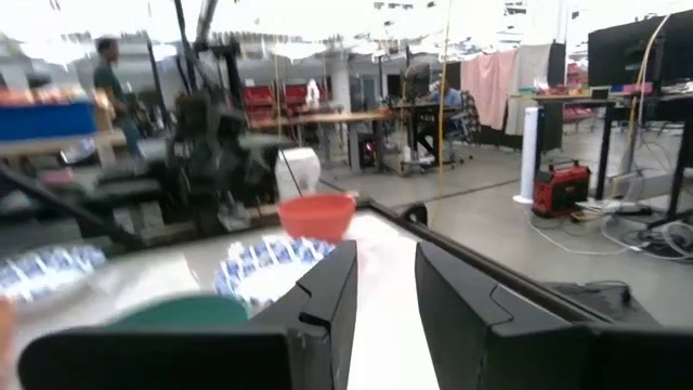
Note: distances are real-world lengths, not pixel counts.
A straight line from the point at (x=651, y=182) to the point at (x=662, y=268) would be 1.3 metres long.
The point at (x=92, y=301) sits 0.5 metres from the camera.
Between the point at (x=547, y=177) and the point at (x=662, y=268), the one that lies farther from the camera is the point at (x=547, y=177).
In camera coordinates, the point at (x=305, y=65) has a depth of 5.1 metres.
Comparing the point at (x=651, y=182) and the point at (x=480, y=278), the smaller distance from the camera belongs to the point at (x=480, y=278).
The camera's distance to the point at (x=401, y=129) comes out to 5.7 metres.
